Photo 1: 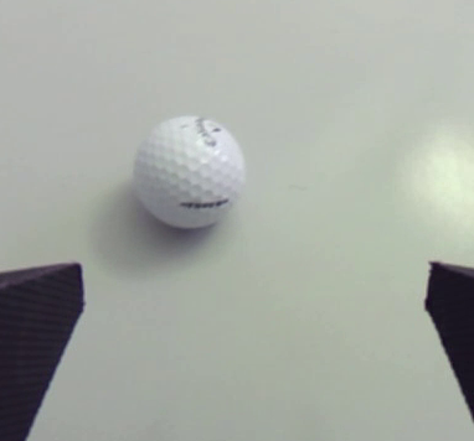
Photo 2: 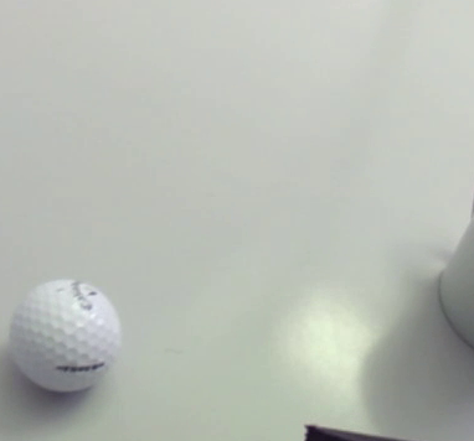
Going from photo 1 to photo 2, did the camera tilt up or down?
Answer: up
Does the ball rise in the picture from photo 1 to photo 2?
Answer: no
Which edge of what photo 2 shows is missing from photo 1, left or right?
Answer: right
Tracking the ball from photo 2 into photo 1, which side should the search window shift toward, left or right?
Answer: right
